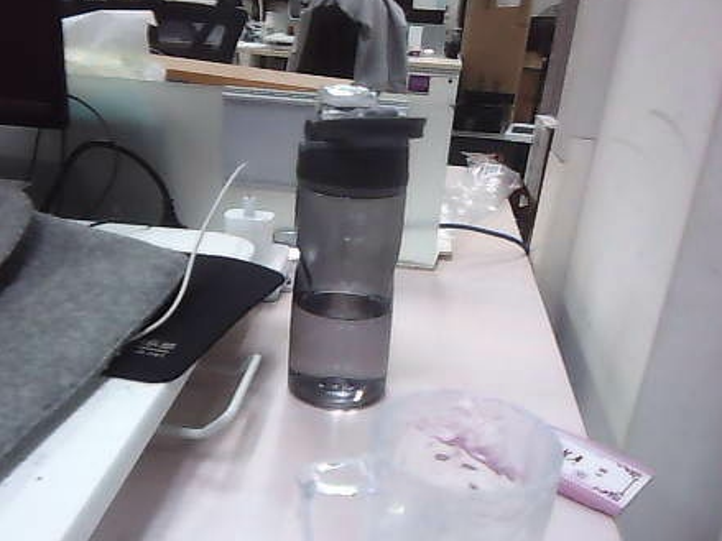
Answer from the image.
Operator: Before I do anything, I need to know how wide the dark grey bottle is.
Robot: approximately 0.064 m
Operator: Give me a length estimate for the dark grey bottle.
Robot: approximately 0.205 m
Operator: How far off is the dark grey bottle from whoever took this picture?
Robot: approximately 0.440 m
